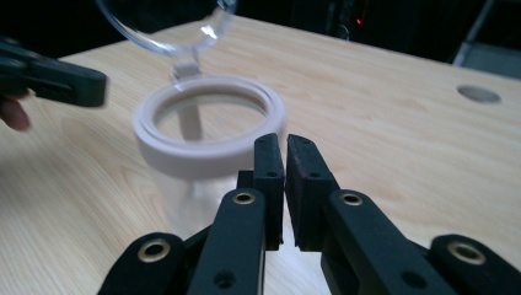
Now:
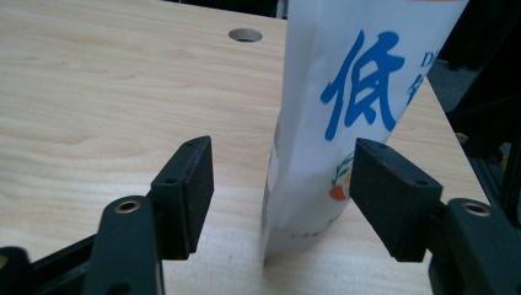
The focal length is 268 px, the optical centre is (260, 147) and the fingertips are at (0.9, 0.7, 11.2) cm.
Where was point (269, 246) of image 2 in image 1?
out of view
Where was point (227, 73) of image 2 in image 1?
[469, 133]
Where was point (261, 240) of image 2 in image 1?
out of view
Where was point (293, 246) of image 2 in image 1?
out of view
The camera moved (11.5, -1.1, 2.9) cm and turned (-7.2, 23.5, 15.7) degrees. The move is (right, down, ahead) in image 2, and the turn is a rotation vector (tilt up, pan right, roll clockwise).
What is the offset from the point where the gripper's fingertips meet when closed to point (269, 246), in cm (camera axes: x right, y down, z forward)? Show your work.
In image 1: out of view, so can't triangulate
Depth by eye ≈ 15.3 cm
Right of the camera = (x − centre x) × depth / focal length = (269 − 260) × 15.3 / 268 = 0.5 cm
Down from the camera = (y − centre y) × depth / focal length = (246 − 147) × 15.3 / 268 = 5.7 cm
From the fingertips = (right, down, depth) − fingertips = (0.5, 5.7, 15.3) − (0.9, 0.7, 11.2) = (-0.4, 5.0, 4.1) cm
Between the fingers? no
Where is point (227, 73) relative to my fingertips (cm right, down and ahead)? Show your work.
In image 1: (469, 133)
Lens distortion: small
Corrected for the turn = (469, 133) rotated by (7.2, -23.5, -15.7) degrees = (320, 71)
Disparity in x = 320 − 227 = 93 px
Pixels from centre = 320 − 260 = 60 px
Depth = (focal length × move right − pixels from centre × move ahead) / disparity = (268 × 11.5 − 60 × 2.9) / 93 = (3082 − 174) / 93 = 2908 / 93 = 31.3 cm
Right of the camera = (x − centre x) × depth / focal length = (227 − 260) × 31.3 / 268 = -3.9 cm
Down from the camera = (y − centre y) × depth / focal length = (73 − 147) × 31.3 / 268 = -8.6 cm
From the fingertips = (right, down, depth) − fingertips = (-3.9, -8.6, 31.3) − (0.9, 0.7, 11.2) = (-4.8, -9.3, 20.1) cm
Between the fingers? no
